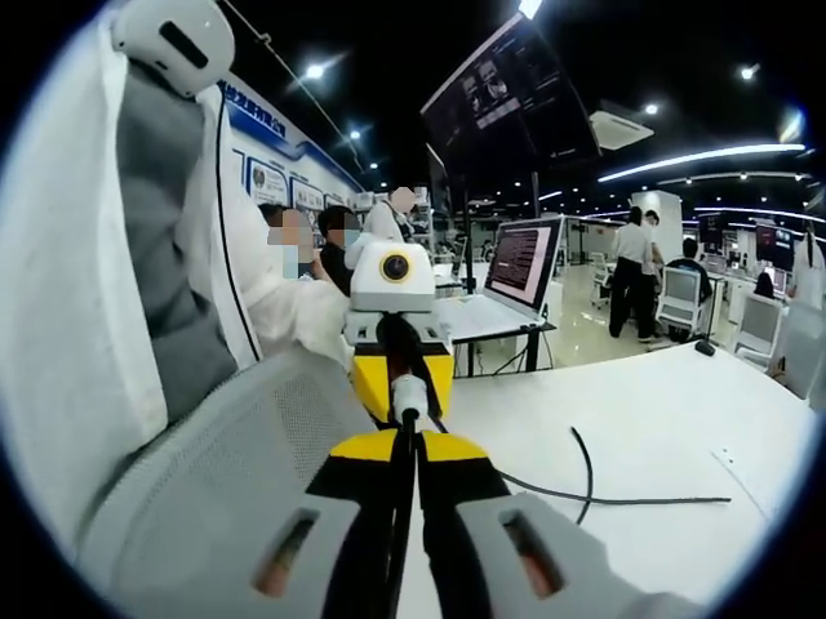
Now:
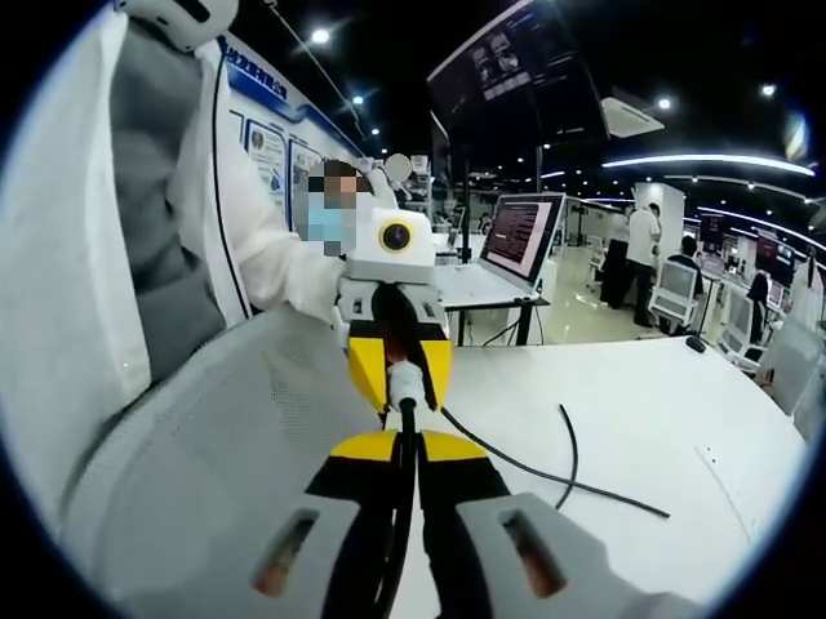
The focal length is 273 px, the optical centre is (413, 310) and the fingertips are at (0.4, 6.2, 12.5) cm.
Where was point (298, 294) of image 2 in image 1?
[308, 332]
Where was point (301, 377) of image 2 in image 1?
[311, 412]
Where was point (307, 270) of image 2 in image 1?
[316, 309]
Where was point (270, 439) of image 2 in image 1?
[282, 473]
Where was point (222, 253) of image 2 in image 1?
[231, 297]
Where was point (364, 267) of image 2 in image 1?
[367, 298]
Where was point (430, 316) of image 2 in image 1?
[433, 337]
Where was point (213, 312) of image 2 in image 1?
[225, 355]
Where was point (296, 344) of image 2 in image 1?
[306, 382]
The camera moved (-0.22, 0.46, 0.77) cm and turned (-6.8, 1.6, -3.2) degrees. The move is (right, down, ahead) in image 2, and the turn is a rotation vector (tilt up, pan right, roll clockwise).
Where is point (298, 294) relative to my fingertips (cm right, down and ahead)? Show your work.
Match in image 1: (308, 332)
Lens distortion: small
Corrected for the turn = (308, 332) rotated by (6.8, -1.6, 3.2) degrees = (299, 293)
Parallax in x = 299 − 298 = 1 px, too small to triangulate
Depth by eye ≈ 30.0 cm
Right of the camera ≈ -13.4 cm
Down from the camera ≈ -1.9 cm
Offset = (right, down, depth) − fingertips = (-13.4, -1.9, 30.0) − (0.4, 6.2, 12.5) = (-13.8, -8.1, 17.5) cm
Is that point where the fingertips would close? no
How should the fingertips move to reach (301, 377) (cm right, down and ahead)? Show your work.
Match in image 1: (311, 412)
Lens distortion: small
Corrected for the turn = (311, 412) rotated by (6.8, -1.6, 3.2) degrees = (301, 372)
Parallax in y = 372 − 377 = -5 px, too small to triangulate
Depth by eye ≈ 29.6 cm
Right of the camera ≈ -13.2 cm
Down from the camera ≈ 7.8 cm
Offset = (right, down, depth) − fingertips = (-13.2, 7.8, 29.6) − (0.4, 6.2, 12.5) = (-13.6, 1.6, 17.1) cm
Is that point where the fingertips would close? no
